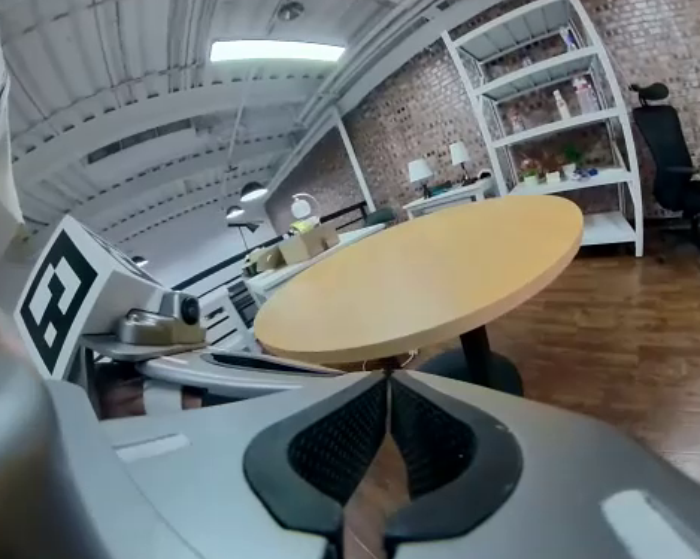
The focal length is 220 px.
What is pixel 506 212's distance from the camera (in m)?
0.54

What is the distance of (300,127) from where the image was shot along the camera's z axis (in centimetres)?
355.1

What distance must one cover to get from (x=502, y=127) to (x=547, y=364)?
2.06m

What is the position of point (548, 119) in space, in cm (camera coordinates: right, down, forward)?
(168.6, -139.2, 117.6)

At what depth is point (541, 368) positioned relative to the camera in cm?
74.1

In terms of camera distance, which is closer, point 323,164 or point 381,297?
point 381,297

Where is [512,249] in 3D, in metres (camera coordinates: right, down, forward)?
(0.276, -0.048, 0.316)

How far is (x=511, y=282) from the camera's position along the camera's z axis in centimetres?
23.6

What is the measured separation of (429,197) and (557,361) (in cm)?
163.4

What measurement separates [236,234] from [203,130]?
3.15 metres

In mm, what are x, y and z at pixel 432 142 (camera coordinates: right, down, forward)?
(918, -1606, 2191)

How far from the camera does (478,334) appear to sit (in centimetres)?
52.2

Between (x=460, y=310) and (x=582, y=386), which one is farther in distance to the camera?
(x=582, y=386)

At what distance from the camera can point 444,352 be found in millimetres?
1162

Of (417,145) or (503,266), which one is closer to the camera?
(503,266)

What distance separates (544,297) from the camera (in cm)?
108.2

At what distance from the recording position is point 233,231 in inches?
213.61

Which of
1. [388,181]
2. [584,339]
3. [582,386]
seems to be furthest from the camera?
[388,181]

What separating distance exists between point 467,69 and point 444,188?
4.318ft

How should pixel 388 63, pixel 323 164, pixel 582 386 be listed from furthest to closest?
1. pixel 323 164
2. pixel 388 63
3. pixel 582 386

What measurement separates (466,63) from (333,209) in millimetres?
3379

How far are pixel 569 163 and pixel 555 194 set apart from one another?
0.58 m

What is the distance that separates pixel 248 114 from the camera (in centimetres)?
281.9
